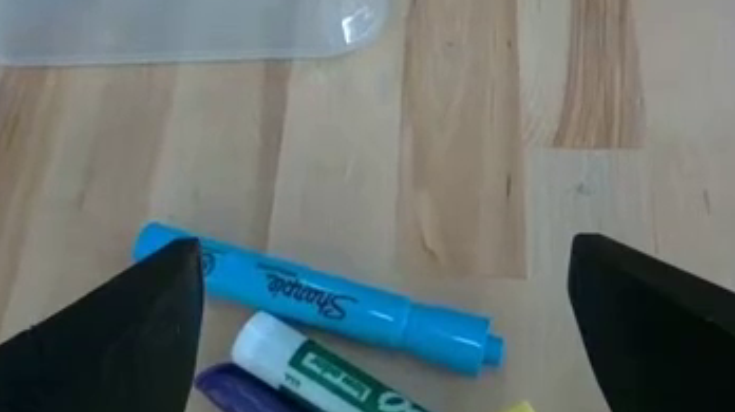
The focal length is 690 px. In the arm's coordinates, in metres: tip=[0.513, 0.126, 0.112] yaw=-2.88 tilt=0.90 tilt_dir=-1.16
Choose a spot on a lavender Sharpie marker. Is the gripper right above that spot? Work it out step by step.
Lavender Sharpie marker: pixel (237, 391)
Going straight down, the gripper lands at: (441, 405)
Gap right in the image ≈ -0.059 m
Gap up in the image ≈ 0.003 m
Image right, in the arm's axes = (cos(yaw), sin(yaw)) = (cos(-2.88), sin(-2.88)) = (-0.966, -0.259)
Image up, in the arm's axes = (-sin(yaw), cos(yaw)) = (0.259, -0.966)
Move = gap right × image right + gap up × image up = -0.059 × (-0.966, -0.259) + 0.003 × (0.259, -0.966) = (0.058, 0.012) m
Goal = tip + move = (0.513, 0.126) + (0.058, 0.012) = (0.571, 0.138) m
Distance to move = √(0.058² + 0.012²) = 0.059 m
Lined up (within 0.02 m)? 0.059 ≥ 0.02, so no
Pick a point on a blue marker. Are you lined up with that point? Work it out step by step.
Blue marker: pixel (334, 305)
Going straight down, the gripper lands at: (441, 405)
Gap right in the image ≈ -0.029 m
Gap up in the image ≈ 0.027 m
Image right, in the arm's axes = (cos(yaw), sin(yaw)) = (cos(-2.88), sin(-2.88)) = (-0.966, -0.259)
Image up, in the arm's axes = (-sin(yaw), cos(yaw)) = (0.259, -0.966)
Move = gap right × image right + gap up × image up = -0.029 × (-0.966, -0.259) + 0.027 × (0.259, -0.966) = (0.035, -0.019) m
Goal = tip + move = (0.513, 0.126) + (0.035, -0.019) = (0.548, 0.107) m
Distance to move = √(0.035² + (-0.019)²) = 0.040 m
Lined up (within 0.02 m)? 0.040 ≥ 0.02, so no
